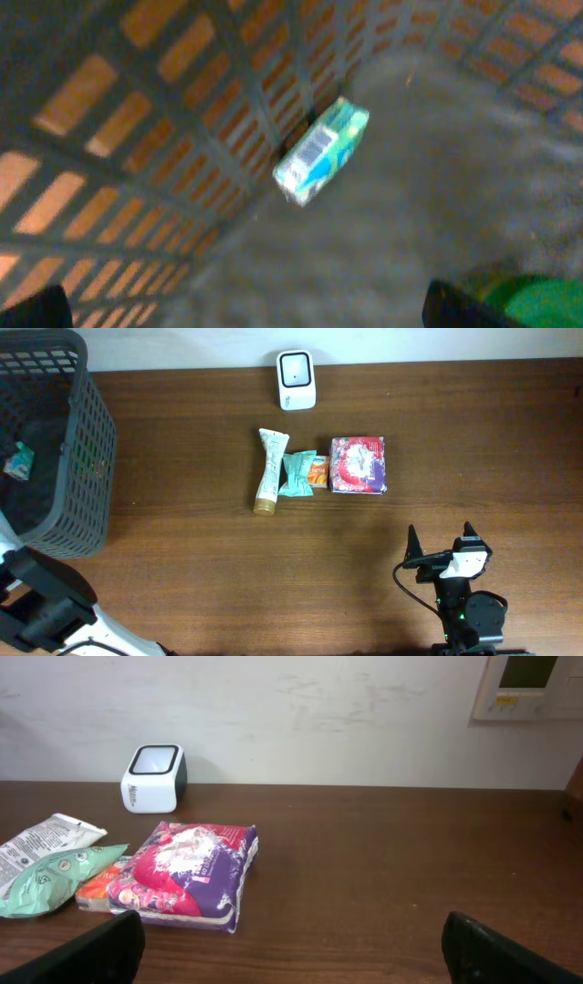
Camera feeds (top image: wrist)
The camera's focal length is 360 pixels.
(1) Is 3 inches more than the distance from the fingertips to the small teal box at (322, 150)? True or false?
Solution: False.
